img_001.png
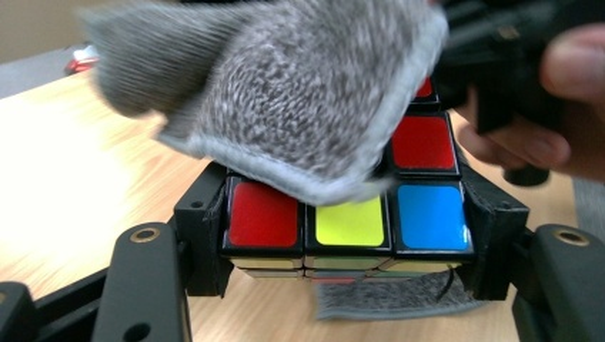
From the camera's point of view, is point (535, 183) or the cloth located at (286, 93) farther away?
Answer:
Point (535, 183), it's more distant.
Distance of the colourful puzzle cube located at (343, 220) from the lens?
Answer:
That's 8.2 cm.
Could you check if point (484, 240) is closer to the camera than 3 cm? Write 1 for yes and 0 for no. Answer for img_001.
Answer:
0
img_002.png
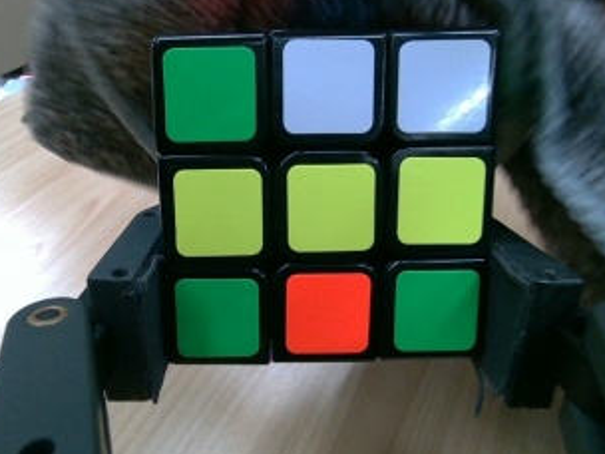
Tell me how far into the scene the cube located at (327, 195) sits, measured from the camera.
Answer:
Around 8.3 cm.
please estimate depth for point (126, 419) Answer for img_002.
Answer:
Roughly 17.6 cm.
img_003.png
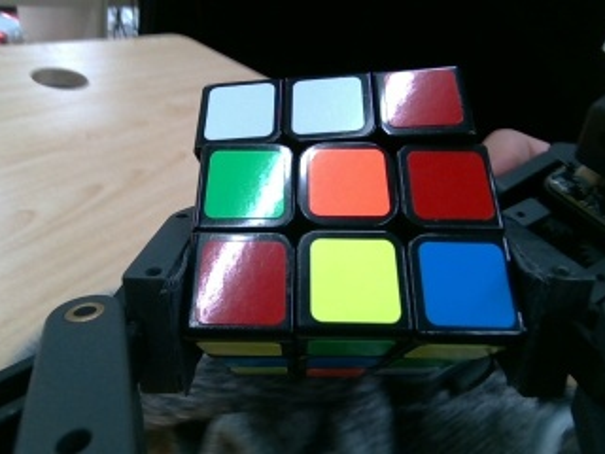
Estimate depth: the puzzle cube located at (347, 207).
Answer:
The depth is 8.7 cm.
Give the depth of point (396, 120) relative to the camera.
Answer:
Its depth is about 9.3 cm.
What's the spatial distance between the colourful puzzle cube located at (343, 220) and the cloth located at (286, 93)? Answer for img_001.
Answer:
About 4.4 cm, straight-line.
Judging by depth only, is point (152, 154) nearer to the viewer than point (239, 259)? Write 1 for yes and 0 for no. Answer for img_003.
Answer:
0
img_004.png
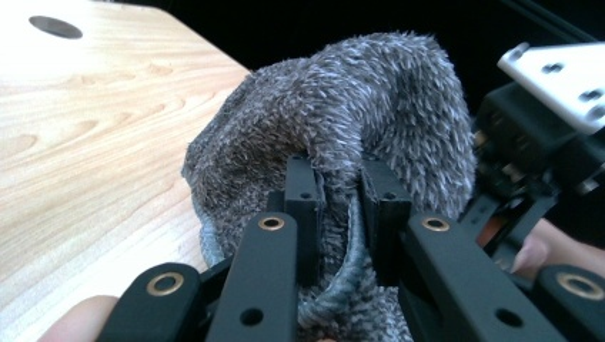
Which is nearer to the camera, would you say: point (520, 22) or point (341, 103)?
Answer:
Point (341, 103), I think.
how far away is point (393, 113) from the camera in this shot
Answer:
It's roughly 11.6 cm from the lens.
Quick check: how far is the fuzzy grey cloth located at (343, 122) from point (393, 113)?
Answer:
The distance is about 2.5 cm.
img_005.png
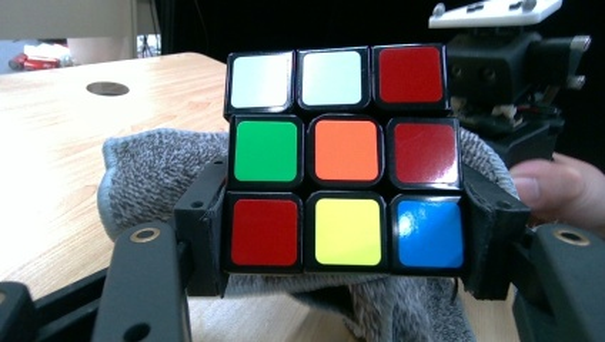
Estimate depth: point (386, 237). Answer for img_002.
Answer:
8.6 cm from the camera.
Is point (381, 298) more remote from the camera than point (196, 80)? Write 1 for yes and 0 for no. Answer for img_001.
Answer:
1
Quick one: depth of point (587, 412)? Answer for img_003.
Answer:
Approximately 6.9 cm.
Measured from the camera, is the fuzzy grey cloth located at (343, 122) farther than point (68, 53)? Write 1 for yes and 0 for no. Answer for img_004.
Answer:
0
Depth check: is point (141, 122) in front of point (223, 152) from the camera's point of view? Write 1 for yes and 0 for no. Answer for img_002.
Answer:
0
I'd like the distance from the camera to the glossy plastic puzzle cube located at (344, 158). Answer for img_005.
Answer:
It's roughly 8.3 cm from the lens.
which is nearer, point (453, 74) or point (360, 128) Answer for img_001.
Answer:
The closer one is point (360, 128).
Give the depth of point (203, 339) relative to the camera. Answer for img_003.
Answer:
7.9 cm from the camera.
